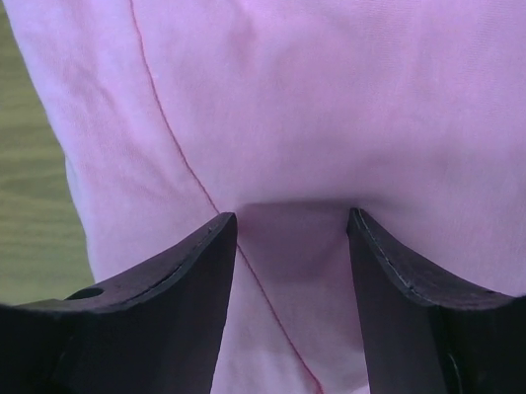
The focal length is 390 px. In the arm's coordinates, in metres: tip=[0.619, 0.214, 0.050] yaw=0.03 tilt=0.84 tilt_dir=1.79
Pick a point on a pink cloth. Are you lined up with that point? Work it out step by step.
Pink cloth: pixel (285, 78)
Where the gripper would land if lowered straight down: (296, 217)
Gap right in the image ≈ -0.001 m
Gap up in the image ≈ 0.054 m
Image right, in the arm's axes = (cos(yaw), sin(yaw)) = (cos(0.03), sin(0.03)) = (1.000, 0.030)
Image up, in the arm's axes = (-sin(yaw), cos(yaw)) = (-0.030, 1.000)
Move = gap right × image right + gap up × image up = -0.001 × (1.000, 0.030) + 0.054 × (-0.030, 1.000) = (-0.003, 0.054) m
New position = tip + move = (0.619, 0.214) + (-0.003, 0.054) = (0.616, 0.268) m
Length of the move = √((-0.003)² + 0.054²) = 0.054 m
Lined up (within 0.02 m)? 0.054 ≥ 0.02, so no
